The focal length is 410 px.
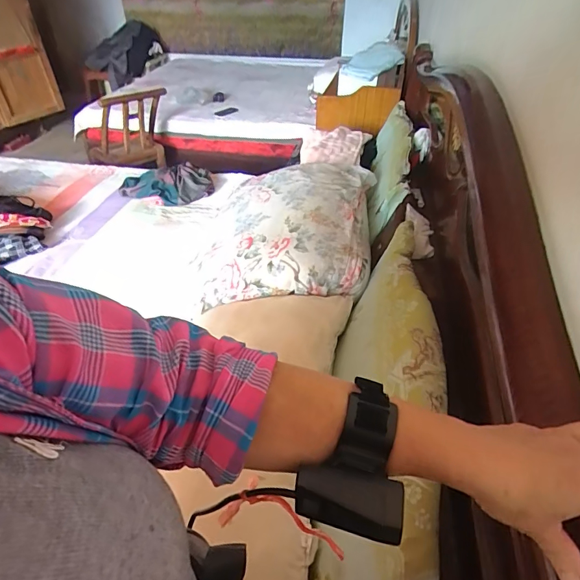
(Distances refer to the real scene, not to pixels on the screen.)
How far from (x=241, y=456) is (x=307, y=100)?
2622mm

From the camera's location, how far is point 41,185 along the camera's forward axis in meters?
1.90

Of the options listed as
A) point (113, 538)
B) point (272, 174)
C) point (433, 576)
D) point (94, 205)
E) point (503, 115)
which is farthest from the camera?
point (94, 205)

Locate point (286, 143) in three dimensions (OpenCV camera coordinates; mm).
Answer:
(-21, -845, 2369)

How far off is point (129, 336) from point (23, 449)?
3.60 inches

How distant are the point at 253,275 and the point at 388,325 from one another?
353 millimetres

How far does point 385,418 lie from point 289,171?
0.97 meters

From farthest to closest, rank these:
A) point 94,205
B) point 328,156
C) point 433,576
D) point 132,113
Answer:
point 132,113
point 94,205
point 328,156
point 433,576

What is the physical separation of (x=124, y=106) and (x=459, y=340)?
231.2cm

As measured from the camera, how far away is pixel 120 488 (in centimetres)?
20.5

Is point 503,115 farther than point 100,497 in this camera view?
Yes

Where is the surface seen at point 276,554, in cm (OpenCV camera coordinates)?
(-1.9, 36.9, 57.3)

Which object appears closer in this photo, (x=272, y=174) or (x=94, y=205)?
(x=272, y=174)

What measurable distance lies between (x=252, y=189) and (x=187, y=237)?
1.852 ft

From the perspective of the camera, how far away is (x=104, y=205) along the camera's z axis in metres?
1.75

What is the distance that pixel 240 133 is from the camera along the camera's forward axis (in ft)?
8.69

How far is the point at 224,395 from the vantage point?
28.0 centimetres

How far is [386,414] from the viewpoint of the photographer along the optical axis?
291mm

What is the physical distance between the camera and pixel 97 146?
2.56 meters

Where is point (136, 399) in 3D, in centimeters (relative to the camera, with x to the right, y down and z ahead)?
(-9.3, 6.7, 24.9)

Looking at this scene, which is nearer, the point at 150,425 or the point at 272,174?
the point at 150,425

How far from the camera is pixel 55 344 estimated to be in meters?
0.22

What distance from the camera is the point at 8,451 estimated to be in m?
0.17
